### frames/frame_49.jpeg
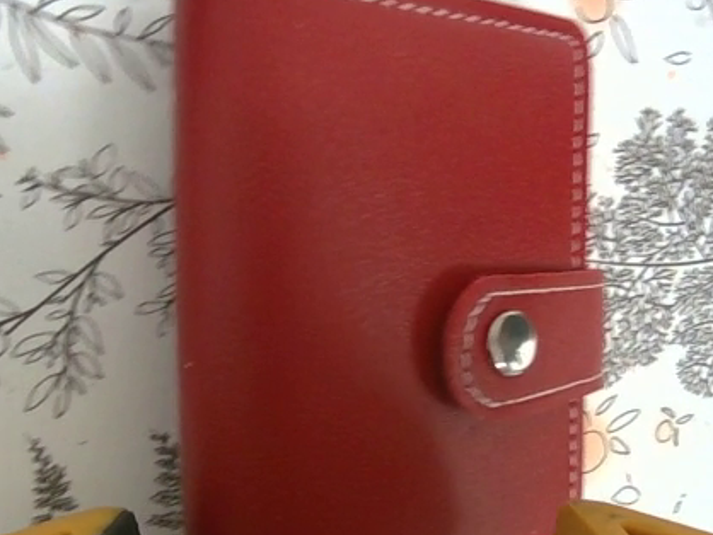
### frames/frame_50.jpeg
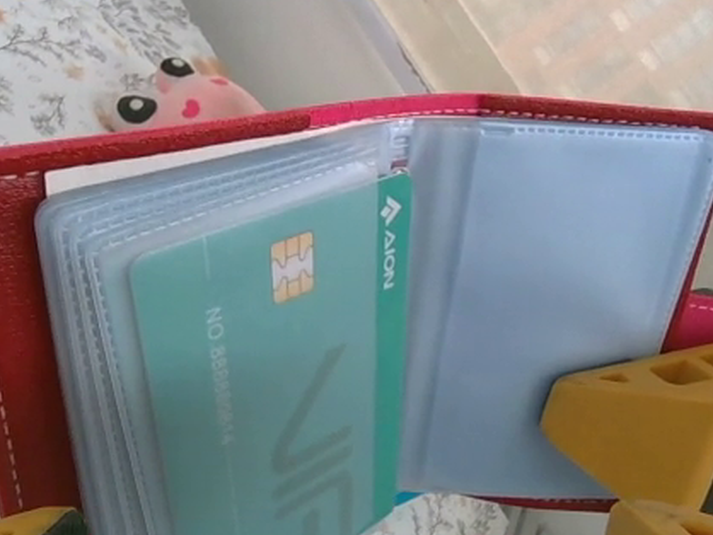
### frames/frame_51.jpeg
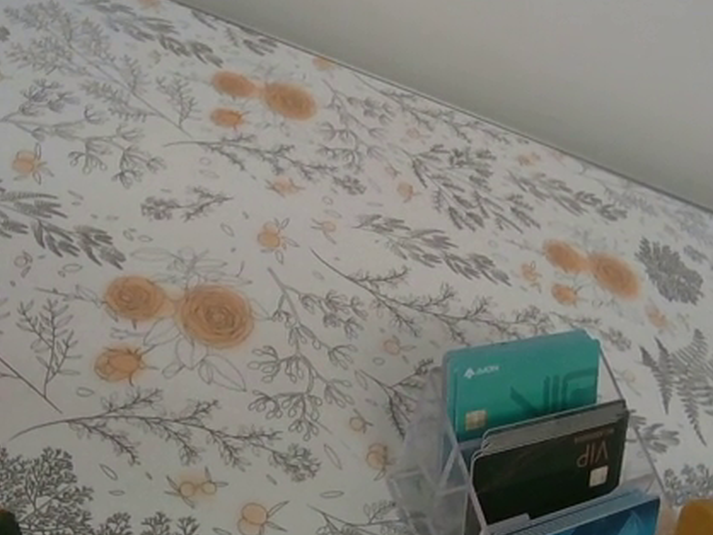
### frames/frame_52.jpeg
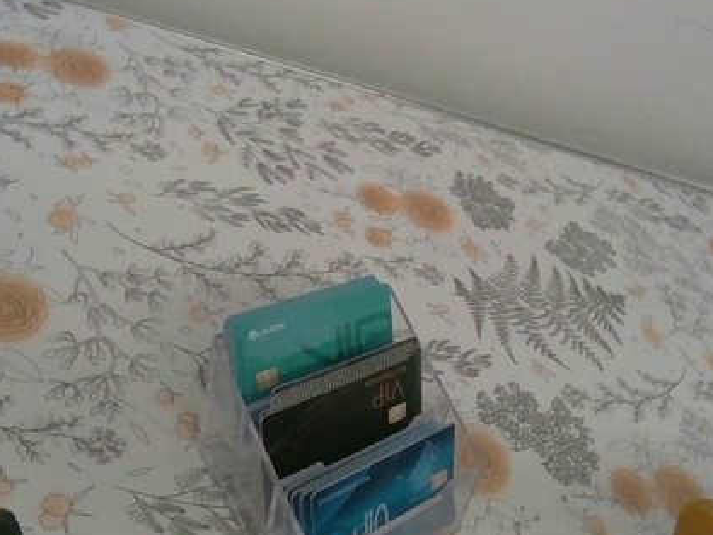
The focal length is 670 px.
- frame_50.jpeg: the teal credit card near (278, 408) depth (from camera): 120 mm.
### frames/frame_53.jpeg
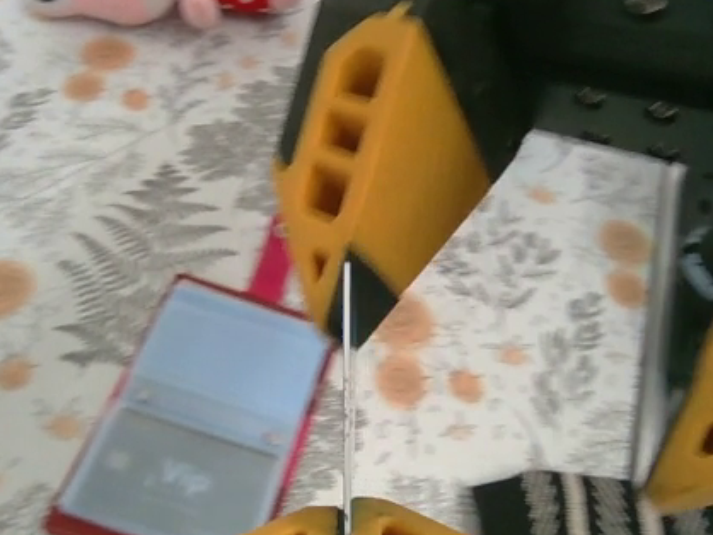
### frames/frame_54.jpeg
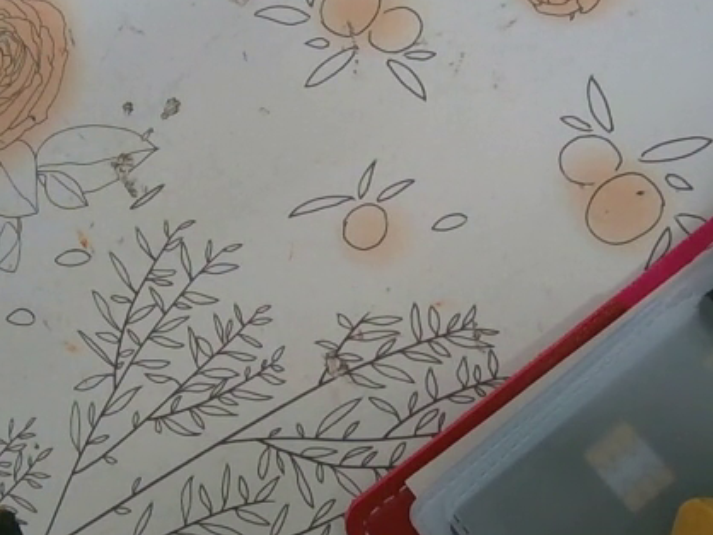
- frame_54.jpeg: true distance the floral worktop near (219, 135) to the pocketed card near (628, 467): 90 mm.
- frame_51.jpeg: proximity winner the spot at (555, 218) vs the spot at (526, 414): The spot at (526, 414).
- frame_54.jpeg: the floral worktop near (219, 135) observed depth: 127 mm.
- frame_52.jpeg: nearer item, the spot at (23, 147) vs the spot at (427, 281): The spot at (23, 147).
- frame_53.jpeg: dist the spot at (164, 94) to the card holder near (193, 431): 264 mm.
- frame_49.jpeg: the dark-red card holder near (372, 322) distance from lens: 97 mm.
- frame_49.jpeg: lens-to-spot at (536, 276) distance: 108 mm.
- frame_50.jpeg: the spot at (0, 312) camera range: 89 mm.
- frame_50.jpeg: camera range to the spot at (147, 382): 99 mm.
